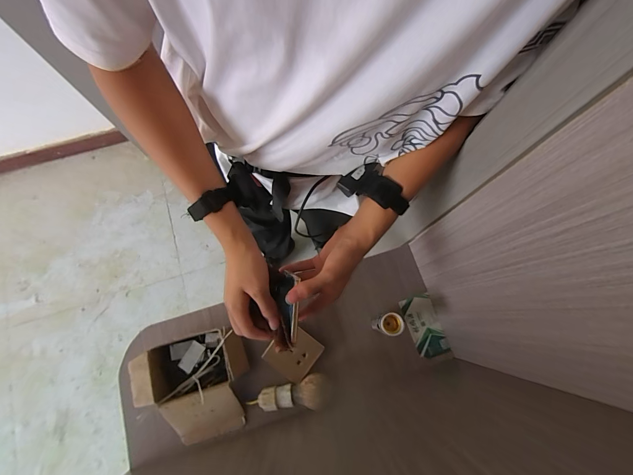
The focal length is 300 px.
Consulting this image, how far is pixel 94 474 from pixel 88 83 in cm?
156.8

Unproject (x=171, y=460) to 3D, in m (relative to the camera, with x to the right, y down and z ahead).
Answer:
(-0.273, 0.418, 0.559)

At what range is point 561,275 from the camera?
28.7 centimetres

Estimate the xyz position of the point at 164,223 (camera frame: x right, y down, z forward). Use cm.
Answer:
(-79.1, -7.1, 155.1)

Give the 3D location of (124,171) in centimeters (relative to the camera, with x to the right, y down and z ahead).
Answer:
(-105.6, -36.3, 164.2)

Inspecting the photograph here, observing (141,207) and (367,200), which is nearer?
(367,200)

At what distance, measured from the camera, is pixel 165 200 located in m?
1.580

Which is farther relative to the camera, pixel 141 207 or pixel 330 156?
pixel 141 207

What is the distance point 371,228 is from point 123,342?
1482mm

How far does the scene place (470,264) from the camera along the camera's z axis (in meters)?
0.432

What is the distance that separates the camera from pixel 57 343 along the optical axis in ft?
4.705

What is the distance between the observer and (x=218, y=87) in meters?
0.340

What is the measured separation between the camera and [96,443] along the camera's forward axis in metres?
1.307

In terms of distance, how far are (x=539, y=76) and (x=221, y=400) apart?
62.1 cm

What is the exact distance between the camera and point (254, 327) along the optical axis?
40.1cm

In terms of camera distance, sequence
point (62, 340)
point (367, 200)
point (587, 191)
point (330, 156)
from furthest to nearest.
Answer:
1. point (62, 340)
2. point (367, 200)
3. point (330, 156)
4. point (587, 191)

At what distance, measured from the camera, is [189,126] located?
377 mm

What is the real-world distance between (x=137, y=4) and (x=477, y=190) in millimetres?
422

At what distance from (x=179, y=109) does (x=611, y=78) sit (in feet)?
1.357

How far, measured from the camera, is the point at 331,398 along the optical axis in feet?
1.722

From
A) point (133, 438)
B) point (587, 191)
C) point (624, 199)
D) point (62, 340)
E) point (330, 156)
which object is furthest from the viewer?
point (62, 340)

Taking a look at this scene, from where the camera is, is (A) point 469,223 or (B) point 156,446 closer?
(A) point 469,223

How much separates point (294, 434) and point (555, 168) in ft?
1.688
